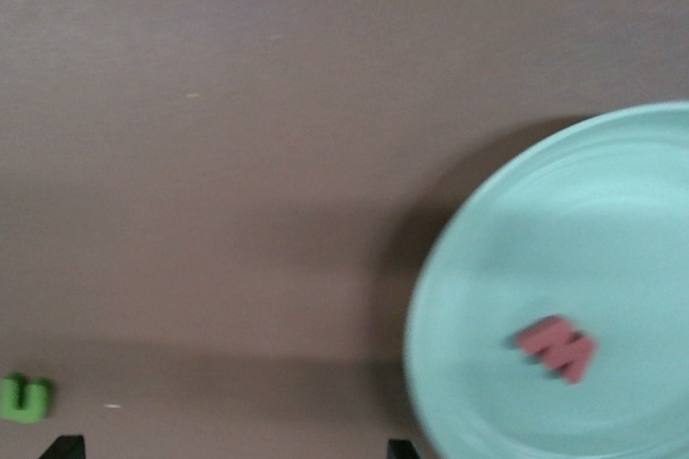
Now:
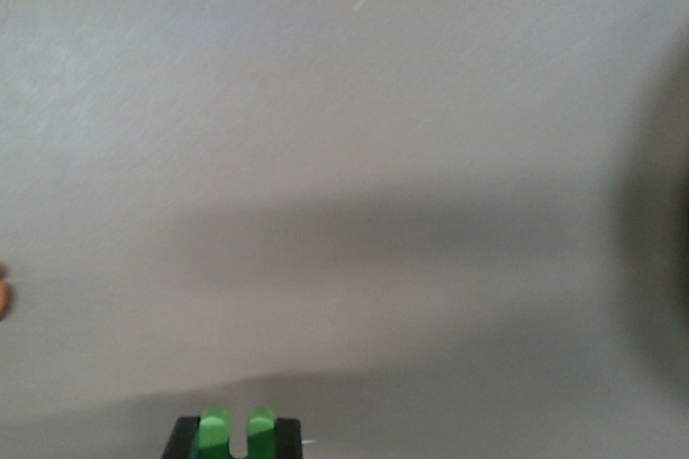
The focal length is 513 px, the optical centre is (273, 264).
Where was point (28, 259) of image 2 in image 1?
out of view
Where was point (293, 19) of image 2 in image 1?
[140, 96]
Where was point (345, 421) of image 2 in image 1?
[143, 395]
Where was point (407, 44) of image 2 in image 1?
[222, 131]
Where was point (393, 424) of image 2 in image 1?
[179, 405]
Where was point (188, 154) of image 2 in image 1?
[50, 179]
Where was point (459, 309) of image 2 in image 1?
[238, 332]
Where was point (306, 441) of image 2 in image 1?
[112, 405]
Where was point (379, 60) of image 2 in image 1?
[200, 139]
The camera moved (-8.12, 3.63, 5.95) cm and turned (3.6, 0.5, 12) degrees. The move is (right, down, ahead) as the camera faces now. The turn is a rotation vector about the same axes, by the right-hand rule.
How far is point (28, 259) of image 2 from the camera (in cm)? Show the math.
Same point in image 1: out of view, so can't triangulate
Depth ≈ 18.5 cm
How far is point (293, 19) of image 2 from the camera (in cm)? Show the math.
Same point in image 1: (140, 96)
Lens distortion: small
Corrected for the turn = (140, 96) rotated by (-3.6, -0.5, -12) degrees = (109, 161)
Parallax in x = 109 − 293 = -184 px
Pixels from centre = 109 − 273 = -164 px
Depth = (focal length × move right − pixels from centre × move ahead) / parallax = (513 × (-8.12) − (-164) × 5.95) / (-184) = (-4165.56 − (-975.8)) / (-184) = -3189.76 / (-184) = 17.3 cm
